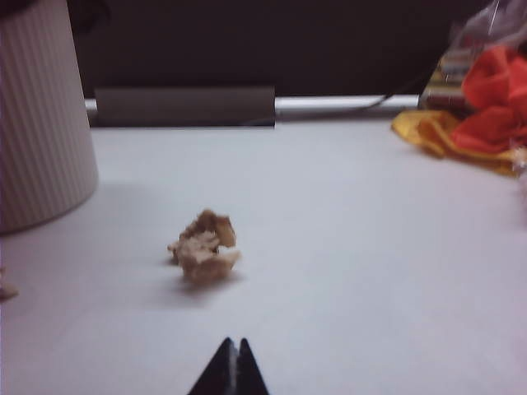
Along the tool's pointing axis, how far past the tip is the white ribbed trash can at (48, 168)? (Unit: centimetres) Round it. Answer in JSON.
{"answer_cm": 29}
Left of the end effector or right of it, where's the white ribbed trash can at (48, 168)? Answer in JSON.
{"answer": "left"}
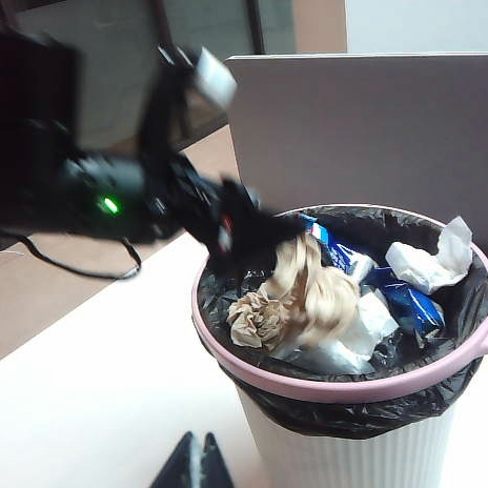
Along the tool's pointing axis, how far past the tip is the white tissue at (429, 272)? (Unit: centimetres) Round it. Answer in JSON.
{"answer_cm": 26}
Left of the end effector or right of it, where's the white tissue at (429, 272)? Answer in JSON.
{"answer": "right"}
